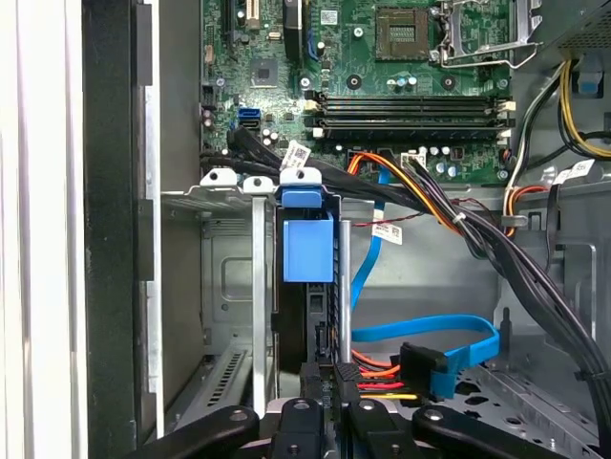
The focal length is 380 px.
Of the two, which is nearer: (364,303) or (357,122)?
(357,122)

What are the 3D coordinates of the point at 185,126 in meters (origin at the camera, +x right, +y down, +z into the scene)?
(-0.078, -0.072, 0.250)

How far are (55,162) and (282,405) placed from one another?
308 mm

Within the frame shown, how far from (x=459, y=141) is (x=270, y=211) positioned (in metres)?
0.202

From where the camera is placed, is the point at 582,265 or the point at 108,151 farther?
the point at 582,265

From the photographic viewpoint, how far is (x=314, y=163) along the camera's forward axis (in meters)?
0.233

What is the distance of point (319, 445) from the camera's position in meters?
0.089

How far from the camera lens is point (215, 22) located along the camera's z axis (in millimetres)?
297

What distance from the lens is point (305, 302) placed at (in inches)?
6.48

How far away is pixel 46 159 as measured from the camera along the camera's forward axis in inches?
12.47

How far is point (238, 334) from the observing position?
1.023 ft

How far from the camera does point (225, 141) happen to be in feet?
0.972

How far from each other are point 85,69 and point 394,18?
0.808 ft

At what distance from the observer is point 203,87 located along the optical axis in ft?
0.960

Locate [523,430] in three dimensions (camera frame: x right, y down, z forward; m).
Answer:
(0.124, 0.110, 0.211)

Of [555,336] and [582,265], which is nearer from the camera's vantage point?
[555,336]

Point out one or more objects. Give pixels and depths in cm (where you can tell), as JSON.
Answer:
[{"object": "blue data cable", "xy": [430, 324]}, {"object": "disk", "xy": [307, 251], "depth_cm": 16.0}, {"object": "drive cage", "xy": [224, 205]}]

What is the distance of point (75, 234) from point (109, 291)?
213 mm
